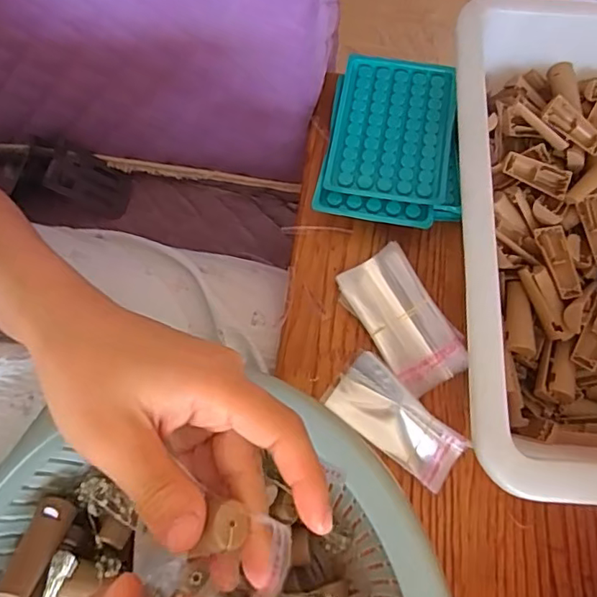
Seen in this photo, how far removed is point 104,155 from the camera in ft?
1.781

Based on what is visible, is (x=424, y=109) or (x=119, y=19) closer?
(x=119, y=19)

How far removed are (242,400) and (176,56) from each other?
1.005ft

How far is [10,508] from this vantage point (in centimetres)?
34.4

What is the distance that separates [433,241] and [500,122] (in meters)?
0.109

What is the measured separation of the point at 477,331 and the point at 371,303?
0.120m

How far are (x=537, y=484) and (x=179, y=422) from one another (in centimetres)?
17.7

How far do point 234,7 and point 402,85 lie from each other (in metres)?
0.153

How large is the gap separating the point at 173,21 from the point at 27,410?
0.270 m

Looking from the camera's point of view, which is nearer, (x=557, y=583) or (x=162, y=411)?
(x=162, y=411)

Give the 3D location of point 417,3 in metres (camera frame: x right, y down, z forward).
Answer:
(0.272, -0.672, 1.113)

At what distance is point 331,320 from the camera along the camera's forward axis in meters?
0.419

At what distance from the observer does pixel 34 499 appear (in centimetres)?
35.4

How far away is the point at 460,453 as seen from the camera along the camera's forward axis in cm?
38.9

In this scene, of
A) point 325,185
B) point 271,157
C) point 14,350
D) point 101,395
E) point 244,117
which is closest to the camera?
point 101,395

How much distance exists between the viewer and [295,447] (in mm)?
205

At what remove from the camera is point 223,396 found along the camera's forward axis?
8.27 inches

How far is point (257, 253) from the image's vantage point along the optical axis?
0.535 m

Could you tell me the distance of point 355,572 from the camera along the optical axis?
348 millimetres

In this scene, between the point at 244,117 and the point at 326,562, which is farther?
the point at 244,117

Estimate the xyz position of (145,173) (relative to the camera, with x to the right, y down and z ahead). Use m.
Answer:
(-0.155, -0.133, 0.556)

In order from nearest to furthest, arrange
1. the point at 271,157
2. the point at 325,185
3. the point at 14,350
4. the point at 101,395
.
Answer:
the point at 101,395
the point at 14,350
the point at 325,185
the point at 271,157

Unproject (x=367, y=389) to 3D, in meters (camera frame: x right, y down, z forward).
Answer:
(0.052, 0.062, 0.398)
